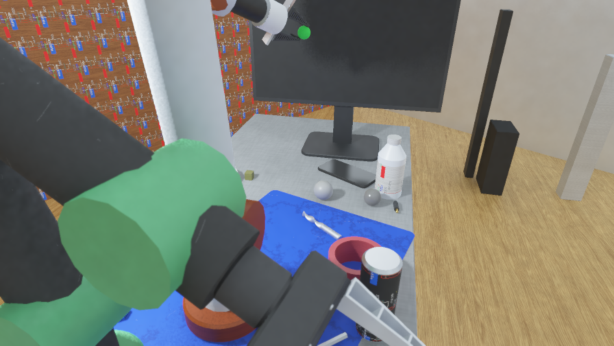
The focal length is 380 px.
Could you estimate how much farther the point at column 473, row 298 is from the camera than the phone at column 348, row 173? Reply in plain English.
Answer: How much farther the point at column 473, row 298 is than the phone at column 348, row 173 from the camera: 0.860 metres.
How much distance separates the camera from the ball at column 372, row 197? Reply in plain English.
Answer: The range from the camera to the ball at column 372, row 197 is 0.833 metres.
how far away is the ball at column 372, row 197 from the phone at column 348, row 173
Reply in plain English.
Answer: The direct distance between the phone at column 348, row 173 and the ball at column 372, row 197 works out to 0.156 metres.
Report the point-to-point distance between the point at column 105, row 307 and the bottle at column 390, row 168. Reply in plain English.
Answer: The 3D distance between the point at column 105, row 307 and the bottle at column 390, row 168 comes to 0.612 metres.
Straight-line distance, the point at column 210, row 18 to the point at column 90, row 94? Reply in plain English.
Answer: The distance of the point at column 210, row 18 from the point at column 90, row 94 is about 2.607 metres.
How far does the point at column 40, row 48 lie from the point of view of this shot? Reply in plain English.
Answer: The distance between the camera and the point at column 40, row 48 comes out to 2.278 metres.
